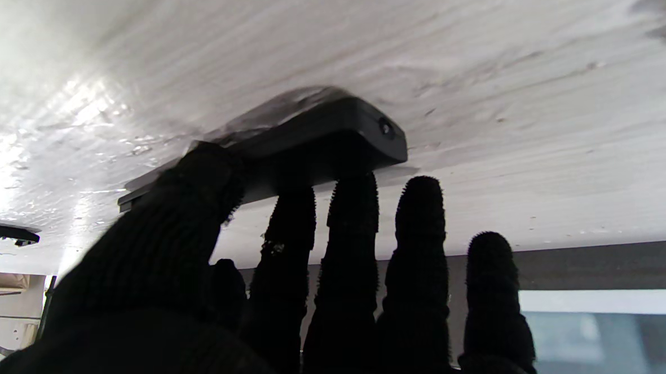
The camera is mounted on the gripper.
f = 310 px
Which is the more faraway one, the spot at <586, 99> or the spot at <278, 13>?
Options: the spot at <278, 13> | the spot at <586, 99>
the spot at <586, 99>
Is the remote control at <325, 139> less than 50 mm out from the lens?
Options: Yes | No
No
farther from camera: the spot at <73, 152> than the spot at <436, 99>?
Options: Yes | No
Yes
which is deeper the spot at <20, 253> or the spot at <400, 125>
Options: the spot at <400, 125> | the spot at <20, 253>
the spot at <20, 253>
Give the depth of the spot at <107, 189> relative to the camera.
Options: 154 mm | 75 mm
154 mm
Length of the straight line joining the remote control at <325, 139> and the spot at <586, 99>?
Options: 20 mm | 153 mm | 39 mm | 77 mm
77 mm
